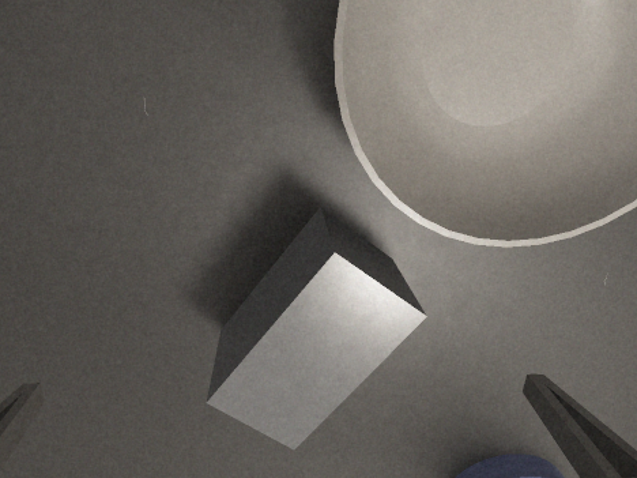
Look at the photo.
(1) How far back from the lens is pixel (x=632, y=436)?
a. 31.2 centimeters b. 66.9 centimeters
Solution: a.
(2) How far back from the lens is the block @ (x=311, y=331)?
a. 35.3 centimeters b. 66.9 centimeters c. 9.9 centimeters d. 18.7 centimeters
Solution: d.
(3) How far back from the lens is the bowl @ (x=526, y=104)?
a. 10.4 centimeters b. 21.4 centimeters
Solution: b.
